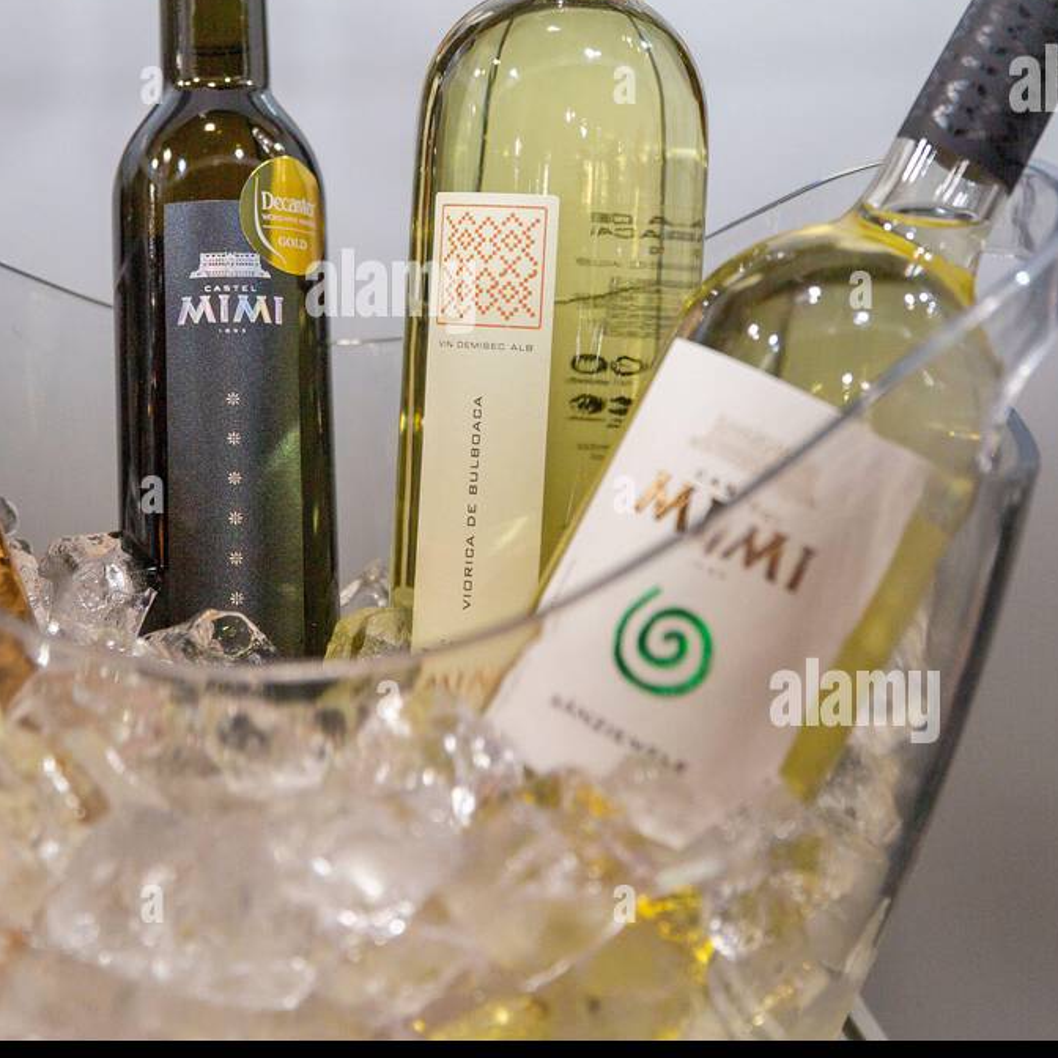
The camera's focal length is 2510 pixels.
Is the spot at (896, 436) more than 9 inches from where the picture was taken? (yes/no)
Yes
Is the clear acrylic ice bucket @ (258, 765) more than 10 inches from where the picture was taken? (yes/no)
Yes
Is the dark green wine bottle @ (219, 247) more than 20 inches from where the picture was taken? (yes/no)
Yes
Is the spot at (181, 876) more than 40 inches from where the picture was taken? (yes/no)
No
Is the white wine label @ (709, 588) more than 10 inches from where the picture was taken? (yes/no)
Yes
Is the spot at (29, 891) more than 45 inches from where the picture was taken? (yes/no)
No
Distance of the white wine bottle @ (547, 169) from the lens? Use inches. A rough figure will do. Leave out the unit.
28
